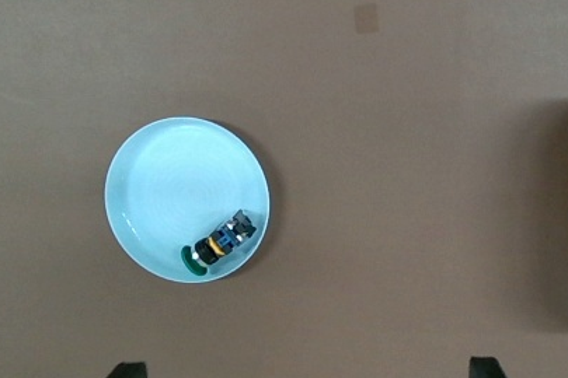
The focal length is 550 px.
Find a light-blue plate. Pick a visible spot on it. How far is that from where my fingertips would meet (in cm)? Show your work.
Where the fingertips would meet: at (312, 370), depth ≈ 16.4 cm
Light-blue plate: at (181, 174), depth ≈ 60.5 cm
Ahead = object depth - fingertip depth = 60.5 - 16.4 = 44.1 cm
Right of the fingertips ≈ -17.3 cm
Down from the fingertips ≈ -5.3 cm
Distance = sqrt(ahead^2 + right^2 + down^2) = sqrt(44.1^2 + (-17.3)^2 + (-5.3)^2) = 47.7 cm
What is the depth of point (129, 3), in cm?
58.6
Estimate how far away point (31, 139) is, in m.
0.616
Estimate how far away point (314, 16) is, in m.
0.573
